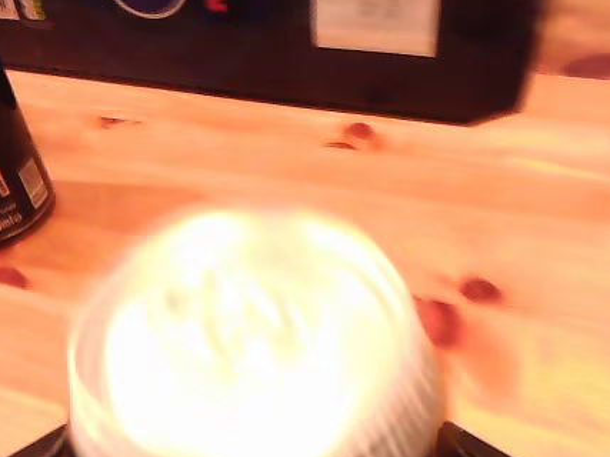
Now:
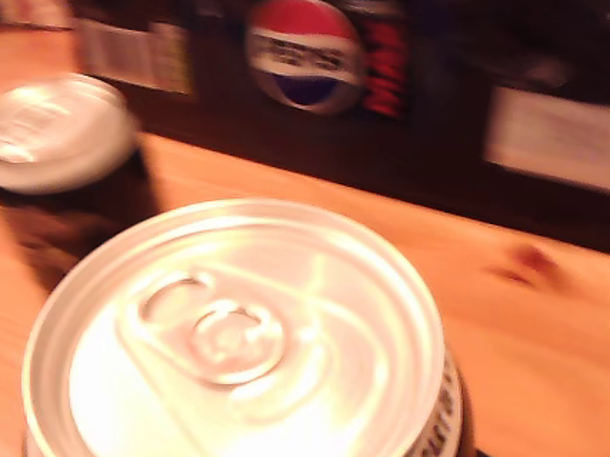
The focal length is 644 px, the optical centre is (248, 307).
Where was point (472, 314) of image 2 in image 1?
[308, 177]
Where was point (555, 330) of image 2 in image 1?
[378, 180]
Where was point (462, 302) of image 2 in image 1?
[300, 169]
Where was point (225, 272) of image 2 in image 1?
out of view
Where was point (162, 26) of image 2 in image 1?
out of view
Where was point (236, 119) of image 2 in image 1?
[90, 39]
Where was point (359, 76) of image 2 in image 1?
out of view
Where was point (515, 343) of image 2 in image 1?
[344, 193]
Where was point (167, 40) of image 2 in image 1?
out of view
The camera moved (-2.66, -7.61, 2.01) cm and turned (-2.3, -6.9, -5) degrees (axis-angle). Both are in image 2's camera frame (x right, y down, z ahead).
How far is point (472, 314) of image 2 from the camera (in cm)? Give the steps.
Same point in image 1: (308, 177)
Lens distortion: small
Corrected for the turn = (308, 177) rotated by (2.3, 6.9, 5) degrees = (401, 156)
Parallax in y = 156 − 314 = -158 px
Pixels from centre = 156 − 307 = -151 px
Depth = (focal length × move down − pixels from centre × move ahead) / parallax = (644 × (-7.61) − (-151) × 2.01) / (-158) = (-4900.84 − (-303.51)) / (-158) = -4597.33 / (-158) = 29.1 cm
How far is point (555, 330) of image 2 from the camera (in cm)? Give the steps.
Same point in image 1: (378, 180)
Lens distortion: small
Corrected for the turn = (378, 180) rotated by (2.3, 6.9, 5) degrees = (475, 164)
Parallax in y = 164 − 330 = -166 px
Pixels from centre = 164 − 307 = -143 px
Depth = (focal length × move down − pixels from centre × move ahead) / parallax = (644 × (-7.61) − (-143) × 2.01) / (-166) = (-4900.84 − (-287.43)) / (-166) = -4613.41 / (-166) = 27.8 cm
